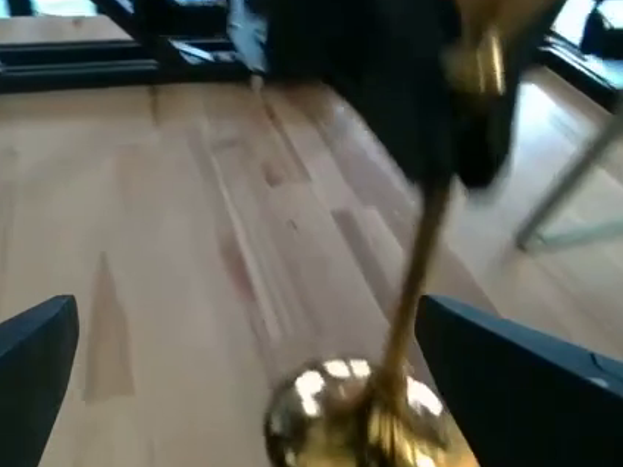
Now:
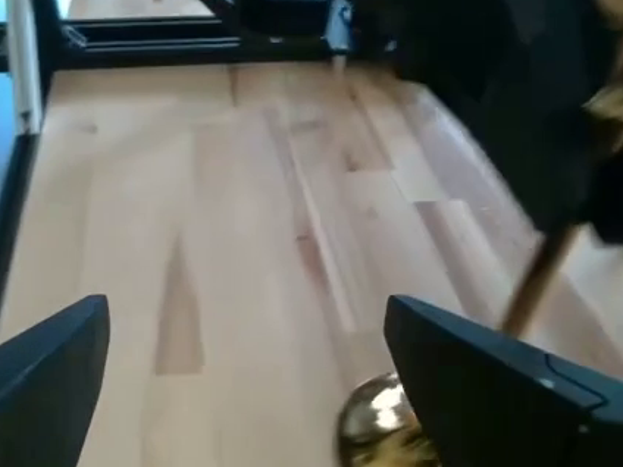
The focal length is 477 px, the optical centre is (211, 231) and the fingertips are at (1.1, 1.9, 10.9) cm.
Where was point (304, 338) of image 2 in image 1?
[233, 348]
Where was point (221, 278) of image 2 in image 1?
[149, 295]
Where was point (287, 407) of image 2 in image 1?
[220, 415]
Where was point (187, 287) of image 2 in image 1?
[116, 306]
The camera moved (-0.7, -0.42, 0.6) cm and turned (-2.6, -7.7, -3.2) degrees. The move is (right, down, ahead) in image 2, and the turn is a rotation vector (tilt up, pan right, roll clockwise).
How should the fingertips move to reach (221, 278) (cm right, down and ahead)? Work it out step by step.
In image 1: (149, 295)
Lens distortion: small
Without the rotation = (149, 295) rotated by (2.6, 7.7, 3.2) degrees = (211, 271)
Disparity in x = 211 - 221 = -10 px
Pixels from centre = 211 - 211 = 0 px
Depth = (focal length * move right - pixels from centre * move ahead) / disparity = (477 * (-0.7) - 0 * 0.6) / (-10) = (-333.9 - 0) / (-10) = -333.9 / (-10) = 33.4 cm
Right of the camera = (x - centre x) * depth / focal length = (221 - 211) * 33.4 / 477 = 0.7 cm
Down from the camera = (y - centre y) * depth / focal length = (278 - 231) * 33.4 / 477 = 3.3 cm
Offset = (right, down, depth) - fingertips = (0.7, 3.3, 33.4) - (1.1, 1.9, 10.9) = (-0.4, 1.4, 22.5) cm
Between the fingers? no
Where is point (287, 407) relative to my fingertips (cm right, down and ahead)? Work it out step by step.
In image 1: (220, 415)
Lens distortion: small
Without the rotation = (220, 415) rotated by (2.6, 7.7, 3.2) degrees = (274, 394)
Disparity in x = 274 - 287 = -13 px
Pixels from centre = 274 - 211 = 63 px
Depth = (focal length * move right - pixels from centre * move ahead) / disparity = (477 * (-0.7) - 63 * 0.6) / (-13) = (-333.9 - 37.8) / (-13) = -371.7 / (-13) = 28.6 cm
Right of the camera = (x - centre x) * depth / focal length = (287 - 211) * 28.6 / 477 = 4.6 cm
Down from the camera = (y - centre y) * depth / focal length = (407 - 231) * 28.6 / 477 = 10.6 cm
Offset = (right, down, depth) - fingertips = (4.6, 10.6, 28.6) - (1.1, 1.9, 10.9) = (3.5, 8.7, 17.7) cm
Between the fingers? no
